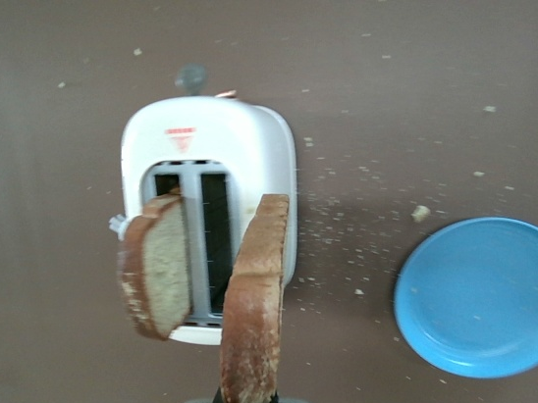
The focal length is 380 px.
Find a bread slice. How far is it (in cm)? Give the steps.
Location: (154, 274)
Edge pixels: (148, 201), (159, 338)
Size in pixels = √((159 − 148)² + (338 − 201)²) = 137 px
Real size ≈ 10.7 cm
Depth = focal length × real size ÷ size in pixels = 380 × 10.7 ÷ 137 = 29.7 cm
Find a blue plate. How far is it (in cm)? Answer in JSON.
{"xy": [490, 289], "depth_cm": 44.7}
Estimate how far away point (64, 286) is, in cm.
55.9
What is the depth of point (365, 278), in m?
0.476
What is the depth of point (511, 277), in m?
0.438
